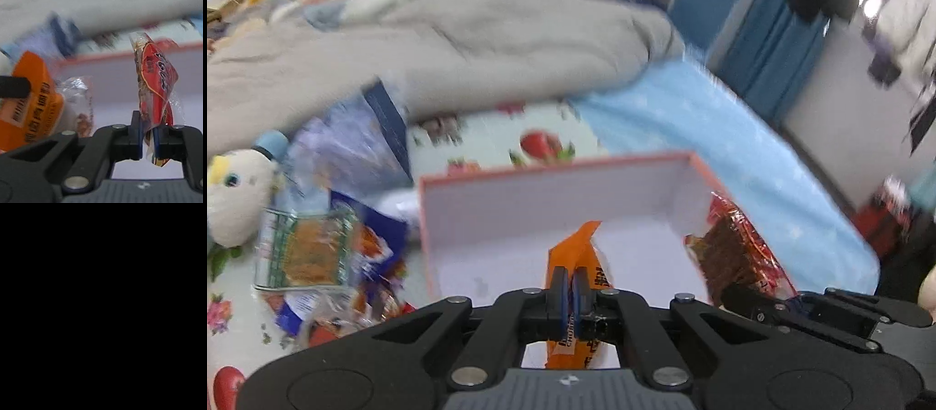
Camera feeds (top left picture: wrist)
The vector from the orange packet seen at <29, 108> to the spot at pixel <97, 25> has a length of 456 millimeters.
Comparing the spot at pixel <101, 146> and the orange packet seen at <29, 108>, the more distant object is the orange packet seen at <29, 108>.
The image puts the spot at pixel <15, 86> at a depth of 180 millimeters.
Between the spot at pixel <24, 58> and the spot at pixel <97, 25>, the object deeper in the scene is the spot at pixel <97, 25>.
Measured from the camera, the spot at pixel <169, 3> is 563 millimeters away.
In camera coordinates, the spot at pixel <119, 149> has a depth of 95 millimeters.
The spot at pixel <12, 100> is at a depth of 194 millimeters.
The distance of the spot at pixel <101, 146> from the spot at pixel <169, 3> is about 583 millimeters.
